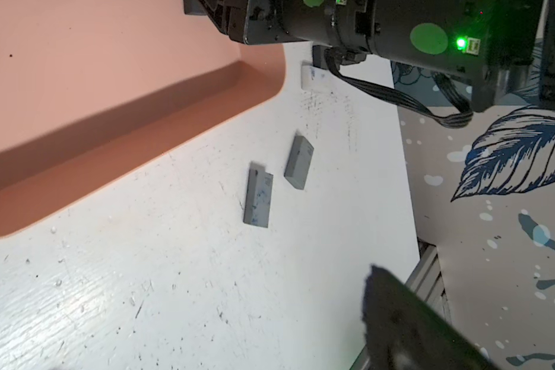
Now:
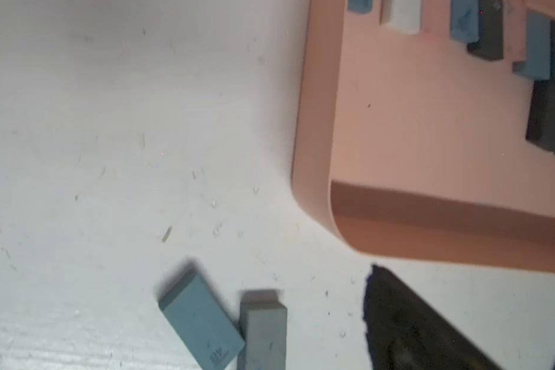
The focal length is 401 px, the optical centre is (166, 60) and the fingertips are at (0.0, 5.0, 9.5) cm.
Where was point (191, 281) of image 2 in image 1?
out of view
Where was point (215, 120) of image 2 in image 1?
out of view
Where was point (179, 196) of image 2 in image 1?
out of view
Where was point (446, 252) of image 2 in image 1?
[145, 153]
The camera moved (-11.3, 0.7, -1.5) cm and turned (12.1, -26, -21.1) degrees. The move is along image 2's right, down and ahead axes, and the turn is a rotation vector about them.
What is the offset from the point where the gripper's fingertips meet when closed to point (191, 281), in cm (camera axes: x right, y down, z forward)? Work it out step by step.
Same point in image 1: out of view, so can't triangulate
Depth by eye ≈ 20.4 cm
Right of the camera ≈ 1.2 cm
Down from the camera ≈ 10.5 cm
Offset = (right, down, depth) - fingertips = (1.2, 10.5, 20.4) - (0.0, 5.0, 9.5) = (1.2, 5.5, 10.9) cm
If I closed now, would that point be between the fingertips? no
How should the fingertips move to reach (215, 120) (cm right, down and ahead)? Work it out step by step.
Same point in image 1: out of view, so can't triangulate
Depth by eye ≈ 22.7 cm
Right of the camera ≈ 2.8 cm
Down from the camera ≈ 3.2 cm
Offset = (right, down, depth) - fingertips = (2.8, 3.2, 22.7) - (0.0, 5.0, 9.5) = (2.8, -1.8, 13.2) cm
If I closed now, would that point be between the fingertips? no
